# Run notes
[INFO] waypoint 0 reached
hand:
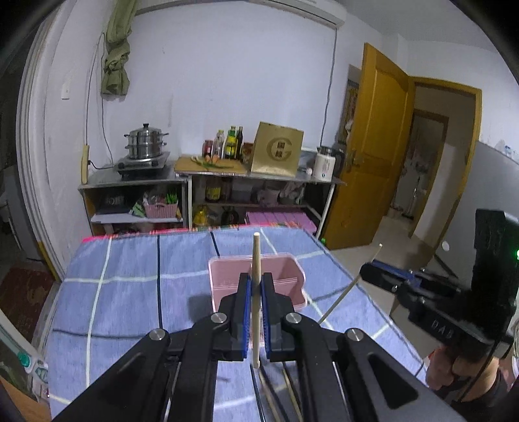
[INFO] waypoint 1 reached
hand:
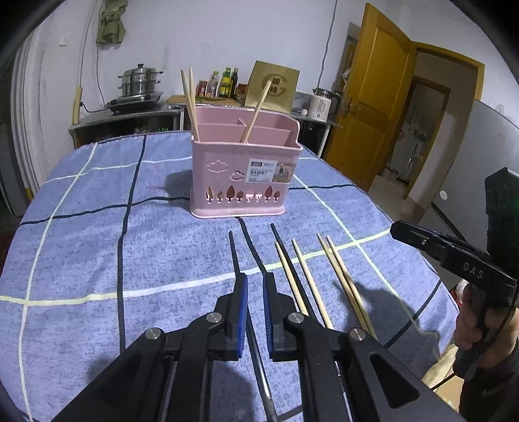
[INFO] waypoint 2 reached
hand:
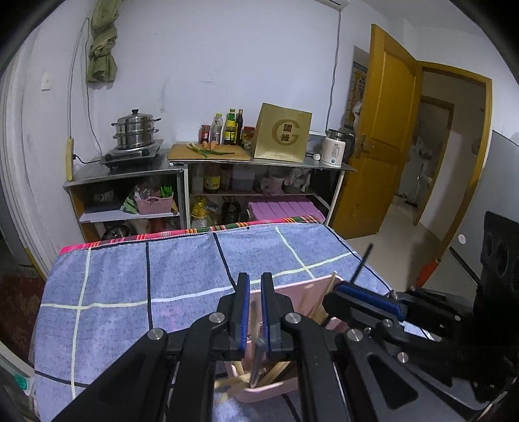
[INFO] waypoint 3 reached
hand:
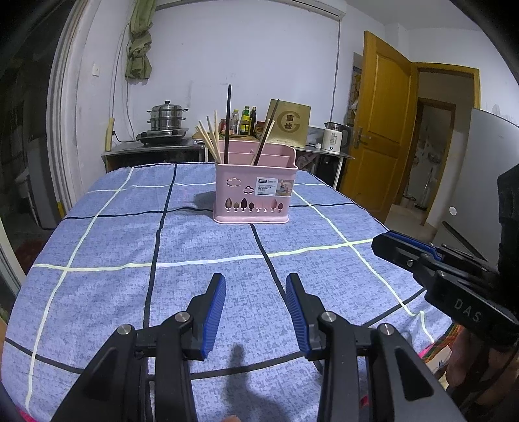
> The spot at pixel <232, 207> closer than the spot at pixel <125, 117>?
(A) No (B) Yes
B
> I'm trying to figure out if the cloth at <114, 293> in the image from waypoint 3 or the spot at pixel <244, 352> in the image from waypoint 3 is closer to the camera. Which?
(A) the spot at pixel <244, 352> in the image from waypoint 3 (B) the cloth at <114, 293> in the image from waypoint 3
A
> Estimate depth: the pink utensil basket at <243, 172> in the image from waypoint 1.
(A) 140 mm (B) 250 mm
B
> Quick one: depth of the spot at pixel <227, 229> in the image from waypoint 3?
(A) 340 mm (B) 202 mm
A
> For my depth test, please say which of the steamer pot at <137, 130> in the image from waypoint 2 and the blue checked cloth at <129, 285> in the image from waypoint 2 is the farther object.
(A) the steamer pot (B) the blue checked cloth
A
